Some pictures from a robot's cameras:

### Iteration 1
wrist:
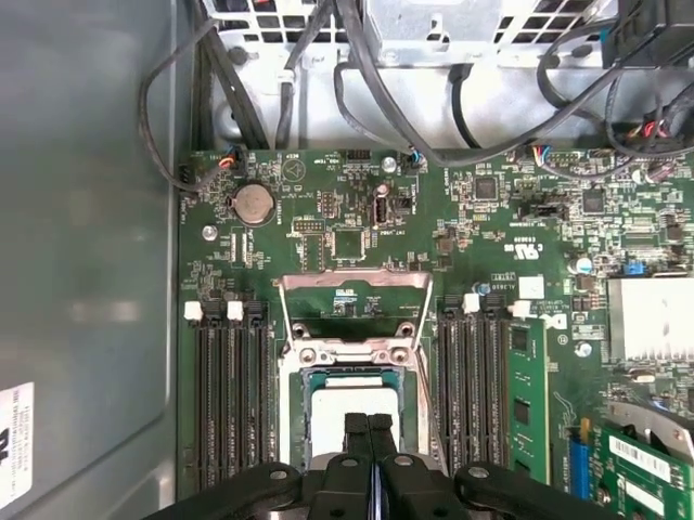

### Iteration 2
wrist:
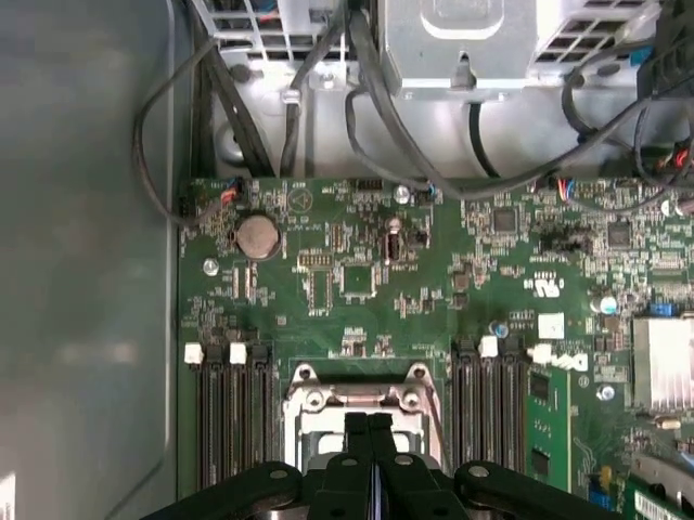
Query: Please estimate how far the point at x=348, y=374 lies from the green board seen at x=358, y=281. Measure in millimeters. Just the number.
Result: 45
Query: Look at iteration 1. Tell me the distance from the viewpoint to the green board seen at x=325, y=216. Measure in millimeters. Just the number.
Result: 226
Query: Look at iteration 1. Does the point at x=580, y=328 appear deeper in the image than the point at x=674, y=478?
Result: Yes.
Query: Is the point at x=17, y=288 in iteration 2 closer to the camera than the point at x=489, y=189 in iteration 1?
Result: Yes.
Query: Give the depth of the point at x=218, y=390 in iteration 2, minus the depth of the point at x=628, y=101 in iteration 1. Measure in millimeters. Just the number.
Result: -33
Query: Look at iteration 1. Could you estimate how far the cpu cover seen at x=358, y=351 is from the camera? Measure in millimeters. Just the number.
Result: 216
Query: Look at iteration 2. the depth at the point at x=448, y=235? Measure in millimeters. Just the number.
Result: 214
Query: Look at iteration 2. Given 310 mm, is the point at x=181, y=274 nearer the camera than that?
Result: Yes.
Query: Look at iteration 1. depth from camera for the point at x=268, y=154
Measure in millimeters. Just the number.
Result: 228
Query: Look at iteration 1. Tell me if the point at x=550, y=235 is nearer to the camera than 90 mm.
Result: No.
